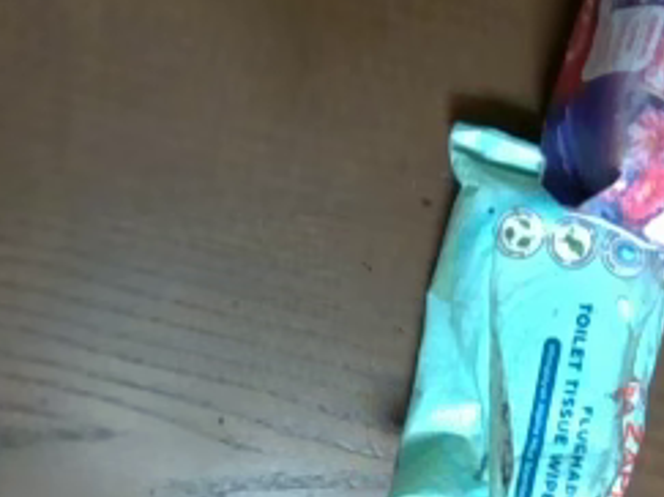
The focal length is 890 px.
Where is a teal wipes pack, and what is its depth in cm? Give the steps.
Pixel: (553, 290)
Edges: (426, 330), (650, 376)
Apparent size = sqrt((650 - 426)^2 + (376 - 330)^2) = 229 px
Actual size: about 6.6 cm
Distance from the camera = focal length * actual size / apparent size = 890 * 6.6 / 229 = 25.7 cm
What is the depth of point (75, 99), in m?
0.26
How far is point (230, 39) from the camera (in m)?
0.26
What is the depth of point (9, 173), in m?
0.26
